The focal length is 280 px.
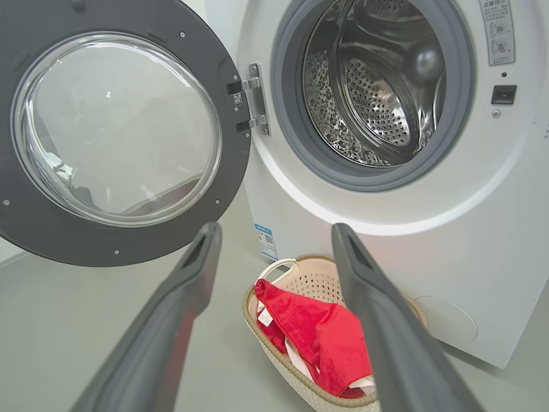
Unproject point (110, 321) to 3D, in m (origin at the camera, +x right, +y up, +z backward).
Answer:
(-0.431, -0.300, -0.682)

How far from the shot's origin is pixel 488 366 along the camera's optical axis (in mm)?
470

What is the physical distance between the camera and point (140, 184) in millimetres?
411

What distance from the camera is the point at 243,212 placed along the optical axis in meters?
1.11

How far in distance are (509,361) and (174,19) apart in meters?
0.79

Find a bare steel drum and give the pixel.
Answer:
(380, 97)

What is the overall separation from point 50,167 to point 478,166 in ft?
1.78

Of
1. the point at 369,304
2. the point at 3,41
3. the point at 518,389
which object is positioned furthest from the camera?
the point at 518,389

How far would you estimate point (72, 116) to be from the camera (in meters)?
0.35

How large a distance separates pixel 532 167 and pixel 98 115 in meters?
0.52

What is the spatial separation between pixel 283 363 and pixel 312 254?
237 mm

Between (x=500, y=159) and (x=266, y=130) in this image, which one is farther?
(x=266, y=130)

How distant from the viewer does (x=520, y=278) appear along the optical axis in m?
0.36

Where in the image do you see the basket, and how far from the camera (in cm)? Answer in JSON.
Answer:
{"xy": [309, 280], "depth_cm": 60.0}

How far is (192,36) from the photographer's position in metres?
0.43

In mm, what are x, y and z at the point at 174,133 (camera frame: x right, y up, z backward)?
(-156, 112, -431)

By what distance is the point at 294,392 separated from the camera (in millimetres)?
475

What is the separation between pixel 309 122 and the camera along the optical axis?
0.55 meters

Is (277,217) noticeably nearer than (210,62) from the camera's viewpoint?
No
